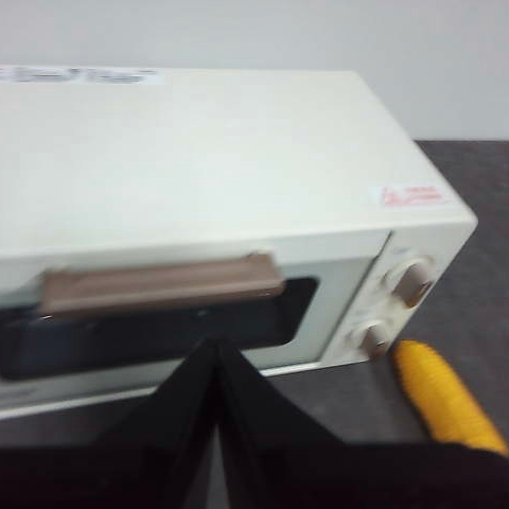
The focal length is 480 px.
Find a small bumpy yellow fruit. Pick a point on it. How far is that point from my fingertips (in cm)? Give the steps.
Where the fingertips would meet: pixel (218, 370), depth ~ 12.3 cm
Small bumpy yellow fruit: pixel (445, 395), depth ~ 42.7 cm
Ahead = object depth - fingertip depth = 42.7 - 12.3 = 30.4 cm
Right of the fingertips ~ 20.3 cm
Down from the fingertips ~ 9.4 cm
Distance = sqrt(ahead**2 + right**2 + down**2) = sqrt(30.4**2 + 20.3**2 + 9.4**2) = 37.7 cm
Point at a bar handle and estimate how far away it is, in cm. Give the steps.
Position in the image: (159, 284)
Edges: (38, 296), (281, 276)
Size in pixels = sqrt((281 - 38)**2 + (296 - 276)**2) = 244 px
True size ~ 13.4 cm
Depth = focal length * true size / size in pixels = 480 * 13.4 / 244 = 26.4 cm
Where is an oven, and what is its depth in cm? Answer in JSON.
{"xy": [163, 180], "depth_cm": 31.0}
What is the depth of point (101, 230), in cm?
27.1
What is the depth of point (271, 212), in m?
0.30
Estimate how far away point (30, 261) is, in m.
0.26
